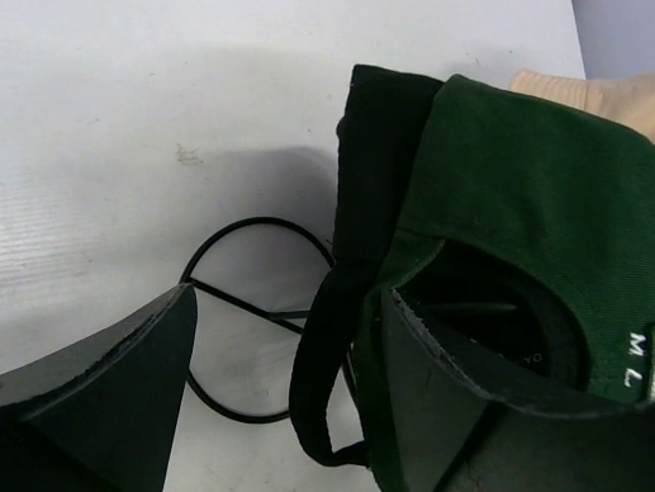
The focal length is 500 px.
Operator: is the point at <123, 247> further away than 200 mm from cam
Reply YES or NO.
Robot: YES
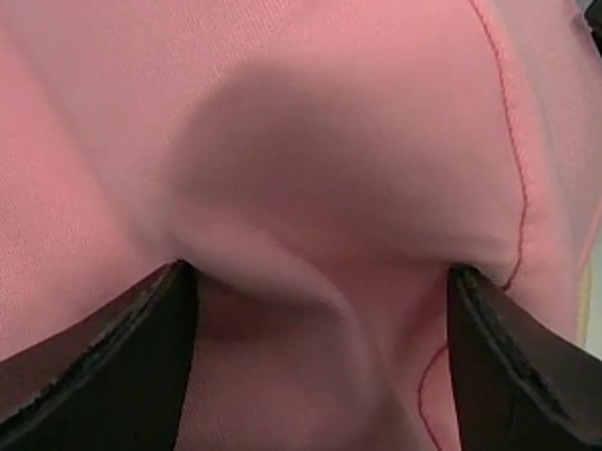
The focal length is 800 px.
Operator: is the point at <345, 234> further away than 400 mm from cam
Reply YES or NO.
Robot: NO
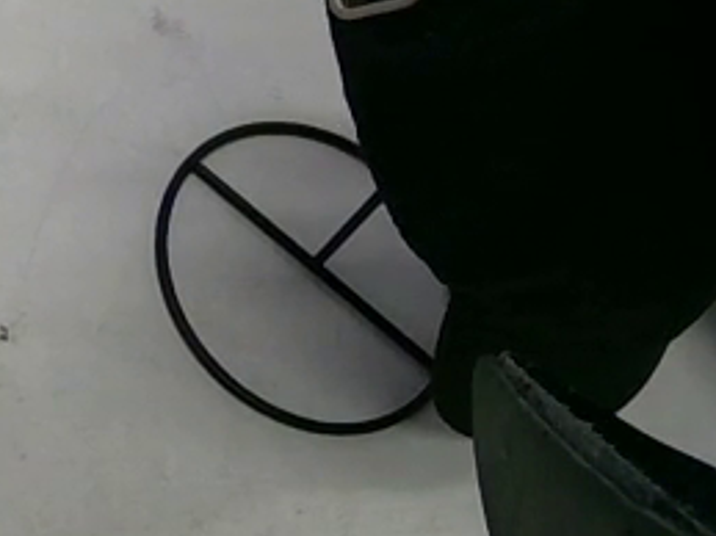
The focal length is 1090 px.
Operator: is the point at <247, 78> further away than 740 mm from cam
Reply YES or NO.
Robot: NO
